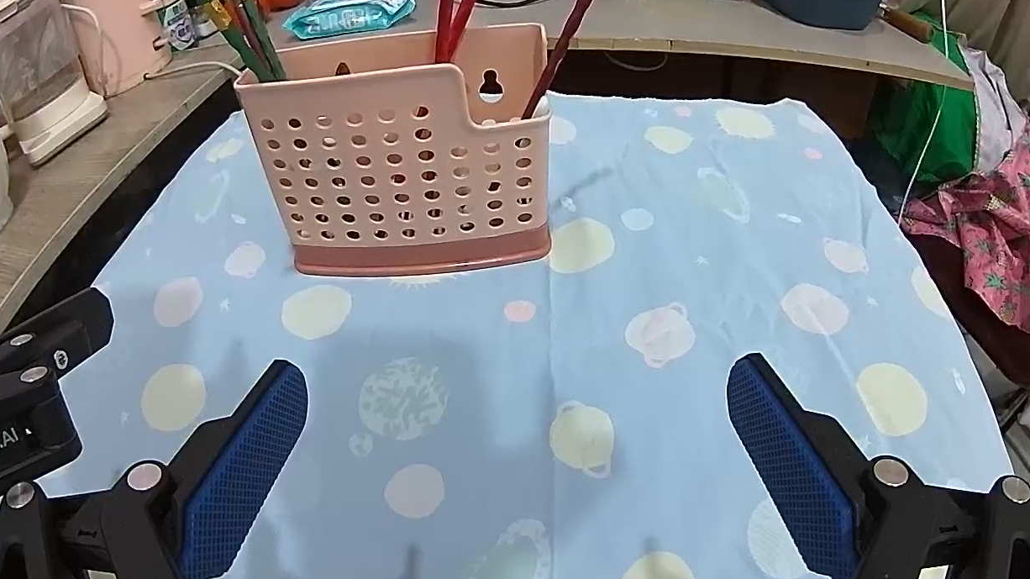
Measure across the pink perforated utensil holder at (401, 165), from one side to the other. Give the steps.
Physical size ≈ 16.2 cm
Edge pixels: (388, 34), (407, 275)
Apparent size = sqrt((407 - 388)^2 + (275 - 34)^2) = 242 px
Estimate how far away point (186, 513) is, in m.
0.055
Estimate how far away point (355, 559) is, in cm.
20.3
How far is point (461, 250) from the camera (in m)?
0.348
